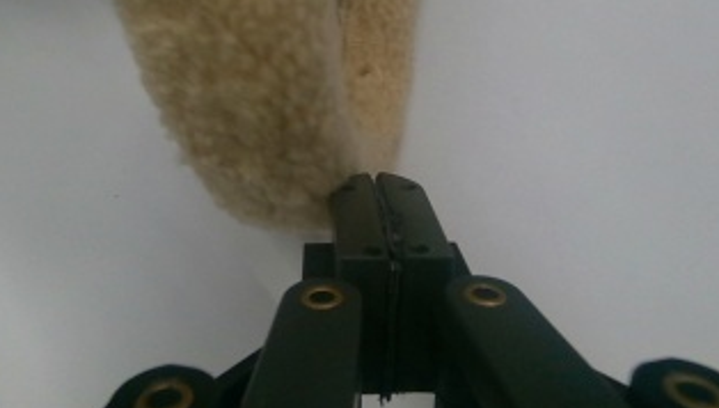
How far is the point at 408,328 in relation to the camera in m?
0.082

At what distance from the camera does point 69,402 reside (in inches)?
4.84

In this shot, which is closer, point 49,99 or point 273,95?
point 273,95

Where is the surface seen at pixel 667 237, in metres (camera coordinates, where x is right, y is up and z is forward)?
(0.105, -0.011, 0.175)

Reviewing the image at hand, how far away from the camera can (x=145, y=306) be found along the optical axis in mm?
136

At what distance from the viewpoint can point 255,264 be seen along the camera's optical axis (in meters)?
0.146

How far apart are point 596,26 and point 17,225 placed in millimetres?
232

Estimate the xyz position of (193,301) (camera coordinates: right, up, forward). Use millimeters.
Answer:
(-47, -27, 138)

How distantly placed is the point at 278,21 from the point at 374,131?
93 millimetres

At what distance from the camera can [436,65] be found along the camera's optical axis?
0.634 ft

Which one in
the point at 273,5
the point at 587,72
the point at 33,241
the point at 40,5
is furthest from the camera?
the point at 587,72

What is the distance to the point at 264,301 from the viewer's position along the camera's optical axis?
0.142m

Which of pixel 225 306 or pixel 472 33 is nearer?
pixel 225 306

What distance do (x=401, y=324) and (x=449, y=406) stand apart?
0.046 ft

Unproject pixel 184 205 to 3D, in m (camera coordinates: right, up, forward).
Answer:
(-0.054, 0.000, 0.150)

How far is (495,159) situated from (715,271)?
3.16 inches

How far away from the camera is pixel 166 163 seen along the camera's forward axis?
15.5 cm

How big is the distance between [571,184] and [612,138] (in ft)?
0.098

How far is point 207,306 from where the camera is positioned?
13.9 centimetres

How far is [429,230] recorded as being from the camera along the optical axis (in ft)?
0.291

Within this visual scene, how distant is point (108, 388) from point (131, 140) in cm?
7.5

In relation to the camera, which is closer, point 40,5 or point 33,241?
point 33,241

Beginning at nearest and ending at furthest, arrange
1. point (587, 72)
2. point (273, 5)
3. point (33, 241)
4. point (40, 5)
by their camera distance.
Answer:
1. point (273, 5)
2. point (33, 241)
3. point (40, 5)
4. point (587, 72)
